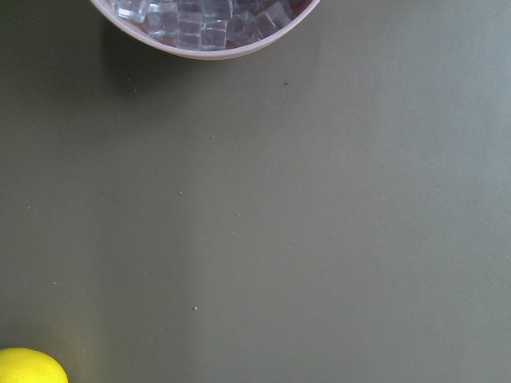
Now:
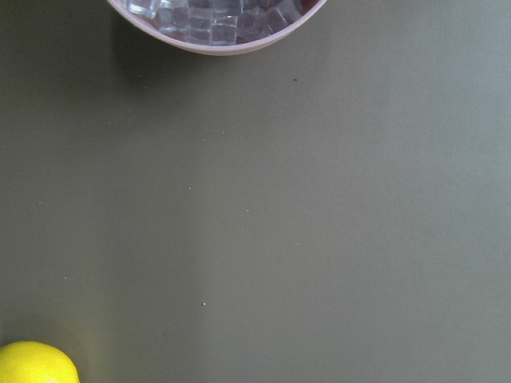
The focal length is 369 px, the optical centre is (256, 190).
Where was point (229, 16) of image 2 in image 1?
[219, 20]
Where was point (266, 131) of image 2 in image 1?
[257, 135]
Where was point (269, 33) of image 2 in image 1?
[259, 38]
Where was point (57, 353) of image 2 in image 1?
[47, 359]
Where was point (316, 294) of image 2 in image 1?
[308, 297]
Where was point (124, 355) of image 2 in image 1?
[114, 361]
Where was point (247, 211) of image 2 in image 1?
[238, 215]
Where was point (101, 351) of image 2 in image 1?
[92, 357]
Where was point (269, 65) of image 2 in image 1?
[260, 69]
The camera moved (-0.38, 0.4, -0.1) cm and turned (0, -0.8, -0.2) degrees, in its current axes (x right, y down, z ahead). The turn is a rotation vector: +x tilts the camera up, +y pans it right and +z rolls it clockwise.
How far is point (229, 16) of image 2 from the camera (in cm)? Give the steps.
Match in image 1: (219, 20)
Lens distortion: small
Without the rotation = (219, 20) rotated by (0, 0.8, 0.2) degrees = (225, 20)
Shift in x = 225 - 229 = -4 px, too small to triangulate
Estimated depth: about 29.3 cm
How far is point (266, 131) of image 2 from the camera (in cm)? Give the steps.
Match in image 1: (257, 135)
Lens distortion: small
Without the rotation = (257, 135) rotated by (0, 0.8, 0.2) degrees = (262, 135)
Shift in x = 262 - 266 = -4 px, too small to triangulate
Estimated depth: about 35.3 cm
